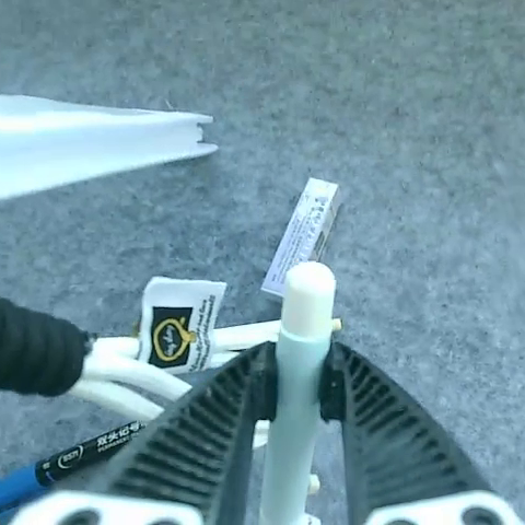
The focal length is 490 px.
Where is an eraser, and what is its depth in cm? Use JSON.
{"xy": [310, 226], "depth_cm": 22.7}
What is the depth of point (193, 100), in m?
0.279
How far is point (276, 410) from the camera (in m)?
0.124
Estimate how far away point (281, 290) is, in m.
0.217
